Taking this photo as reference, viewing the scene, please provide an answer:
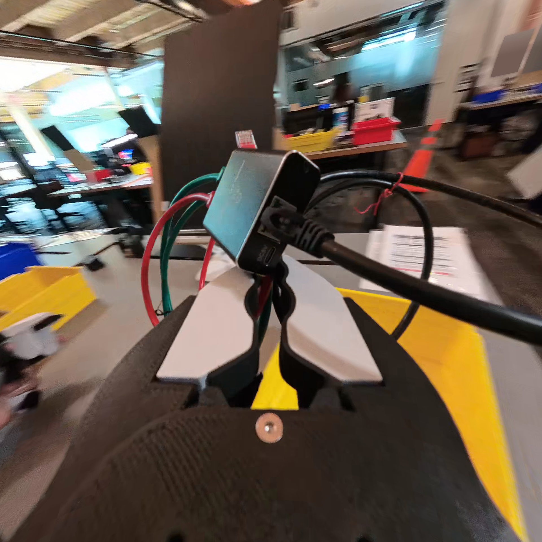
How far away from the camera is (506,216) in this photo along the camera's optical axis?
6.363ft

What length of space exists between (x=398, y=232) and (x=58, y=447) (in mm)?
849

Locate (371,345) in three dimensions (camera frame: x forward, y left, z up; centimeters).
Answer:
(7.5, -3.3, -2.5)

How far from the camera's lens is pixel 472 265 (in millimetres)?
500

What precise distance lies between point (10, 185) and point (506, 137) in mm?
8093

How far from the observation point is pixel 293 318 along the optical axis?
8.5 cm

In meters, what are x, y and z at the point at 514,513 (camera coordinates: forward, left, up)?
(0.152, -0.162, -0.162)

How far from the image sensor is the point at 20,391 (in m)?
0.36

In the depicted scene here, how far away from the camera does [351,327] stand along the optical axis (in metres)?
0.08

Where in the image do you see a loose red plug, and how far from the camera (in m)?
[246, 139], 0.146 m

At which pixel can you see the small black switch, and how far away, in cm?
(258,205), 9.2 cm

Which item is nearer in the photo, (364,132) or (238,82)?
(238,82)

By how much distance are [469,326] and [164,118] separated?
26.90 inches

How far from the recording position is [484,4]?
14.067ft

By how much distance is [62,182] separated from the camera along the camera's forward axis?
14.411 ft

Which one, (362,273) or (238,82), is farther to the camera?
(238,82)

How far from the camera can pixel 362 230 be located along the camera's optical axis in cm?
214.8

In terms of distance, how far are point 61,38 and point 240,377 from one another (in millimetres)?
8276

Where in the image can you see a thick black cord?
(308, 231)

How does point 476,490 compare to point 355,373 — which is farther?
point 355,373

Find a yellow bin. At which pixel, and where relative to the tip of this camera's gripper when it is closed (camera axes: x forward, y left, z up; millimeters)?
[439,366], offset (189, -249, -148)
